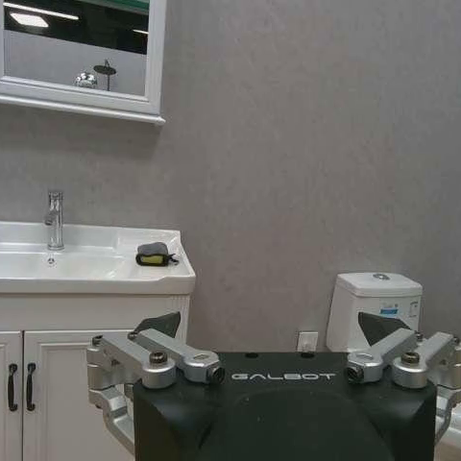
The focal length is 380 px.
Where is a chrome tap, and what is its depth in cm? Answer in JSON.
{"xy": [52, 220], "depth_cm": 110.6}
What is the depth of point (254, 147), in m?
1.41
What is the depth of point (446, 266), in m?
1.78
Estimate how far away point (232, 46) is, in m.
1.31
